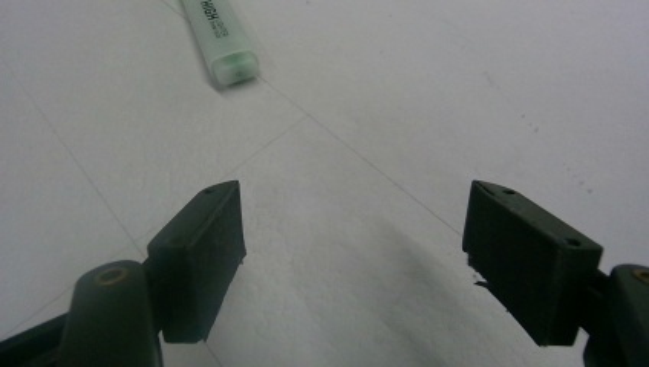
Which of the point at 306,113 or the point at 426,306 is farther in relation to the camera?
the point at 306,113

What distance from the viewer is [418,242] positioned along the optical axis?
132mm

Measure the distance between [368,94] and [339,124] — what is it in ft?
0.08

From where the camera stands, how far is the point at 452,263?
12.8cm

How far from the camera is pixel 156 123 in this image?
160 mm

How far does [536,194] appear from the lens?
0.472ft

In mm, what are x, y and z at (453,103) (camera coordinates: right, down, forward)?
(66, -41, 169)

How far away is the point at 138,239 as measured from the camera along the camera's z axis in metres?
0.13

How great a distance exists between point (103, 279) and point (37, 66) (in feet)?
0.60

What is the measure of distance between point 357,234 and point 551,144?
10.5 centimetres

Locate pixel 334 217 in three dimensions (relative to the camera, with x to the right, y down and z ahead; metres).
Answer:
(0.004, 0.014, 0.137)

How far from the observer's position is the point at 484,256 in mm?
89

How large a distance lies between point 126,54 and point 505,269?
20.8cm

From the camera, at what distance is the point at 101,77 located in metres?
0.17

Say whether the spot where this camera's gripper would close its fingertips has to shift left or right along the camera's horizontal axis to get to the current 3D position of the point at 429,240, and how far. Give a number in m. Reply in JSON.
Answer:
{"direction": "right", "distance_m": 0.033}

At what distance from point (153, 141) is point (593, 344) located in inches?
6.61

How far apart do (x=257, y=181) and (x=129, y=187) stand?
5.5 centimetres

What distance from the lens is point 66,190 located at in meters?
0.14

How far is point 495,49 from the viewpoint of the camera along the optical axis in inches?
7.46

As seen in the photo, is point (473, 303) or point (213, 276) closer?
point (213, 276)

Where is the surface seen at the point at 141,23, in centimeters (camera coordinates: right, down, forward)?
(-10.9, -9.6, 19.8)

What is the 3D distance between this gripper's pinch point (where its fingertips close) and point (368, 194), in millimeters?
32

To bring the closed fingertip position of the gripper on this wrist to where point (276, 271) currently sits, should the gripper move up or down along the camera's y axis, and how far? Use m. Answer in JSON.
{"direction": "down", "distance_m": 0.027}

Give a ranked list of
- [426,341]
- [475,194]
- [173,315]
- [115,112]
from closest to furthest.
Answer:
[173,315] → [475,194] → [426,341] → [115,112]

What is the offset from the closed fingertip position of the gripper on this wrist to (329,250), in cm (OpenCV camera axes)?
(-0.7, 2.0, 1.8)

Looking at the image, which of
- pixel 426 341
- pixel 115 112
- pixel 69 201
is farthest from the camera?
pixel 115 112

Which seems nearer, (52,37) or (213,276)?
(213,276)
